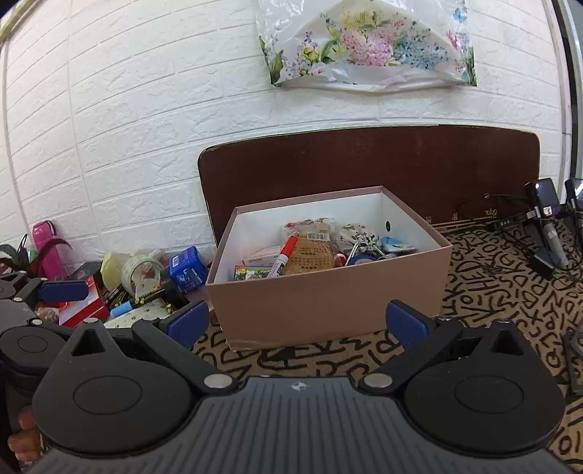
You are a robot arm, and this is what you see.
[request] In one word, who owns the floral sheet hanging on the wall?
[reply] Unknown
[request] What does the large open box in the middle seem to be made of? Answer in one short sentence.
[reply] It seems to be made of cardboard.
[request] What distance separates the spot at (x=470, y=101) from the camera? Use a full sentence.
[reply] From the viewpoint of this photo, the spot at (x=470, y=101) is 493 millimeters away.
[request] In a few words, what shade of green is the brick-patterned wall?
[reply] It's white, not green.
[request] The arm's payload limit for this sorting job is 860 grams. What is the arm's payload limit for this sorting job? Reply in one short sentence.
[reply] The payload limit is 860 grams.
